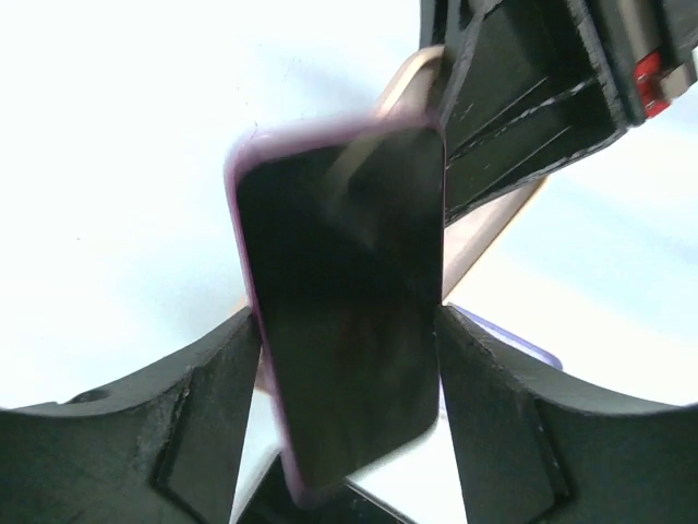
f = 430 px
1. For this image, determine the depth of point (678,153). Answer in m.
0.344 m
2. camera to point (217,480) longer than camera to point (115,95)? Answer yes or no.
No
3. How far is point (256,302) from where the picture was taken, in m?
0.127 m
4. Which of point (478,423) and point (74,18) is at the front, depth-wise?
Point (478,423)
5. How far into the scene is point (224,490), counting from the camera, in m?
0.109 m
6. Estimate the real-world distance between point (256,302) and point (224,490). Answer in m.
0.050 m
